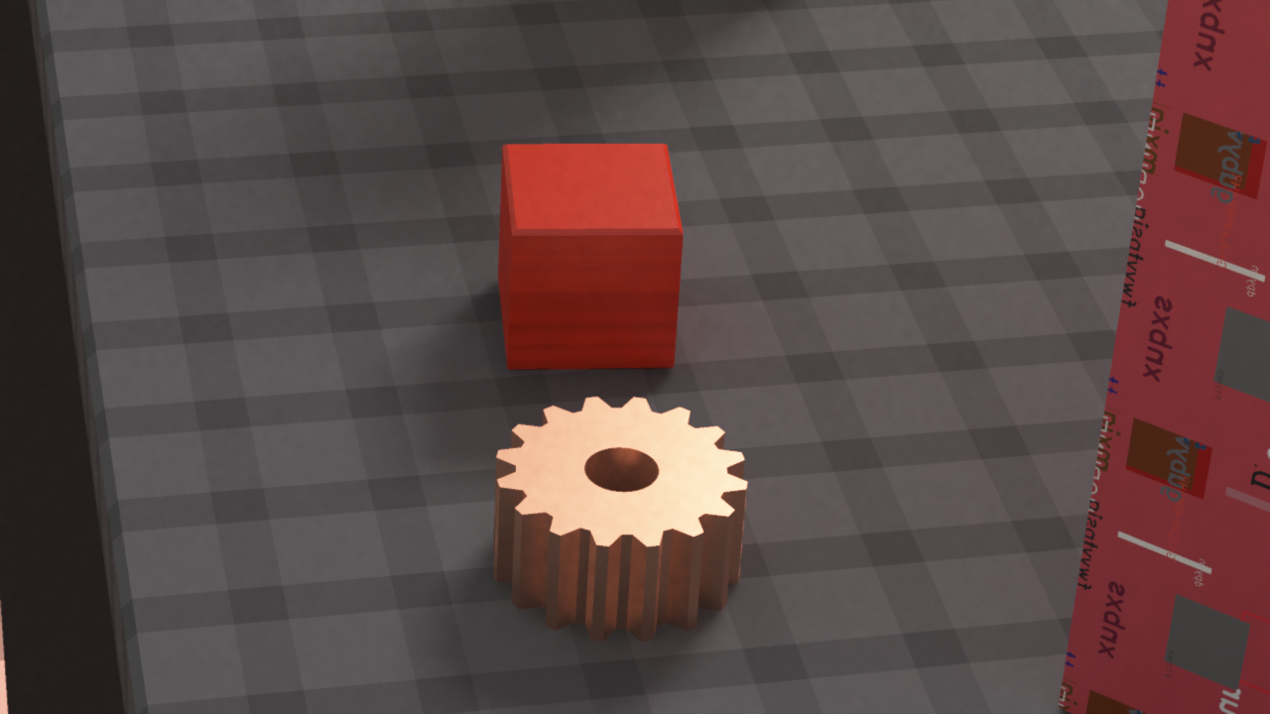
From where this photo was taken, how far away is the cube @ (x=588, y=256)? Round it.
~67 cm
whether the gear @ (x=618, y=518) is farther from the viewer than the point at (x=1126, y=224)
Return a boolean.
false
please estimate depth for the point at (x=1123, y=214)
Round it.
~75 cm
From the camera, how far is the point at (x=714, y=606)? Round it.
~63 cm
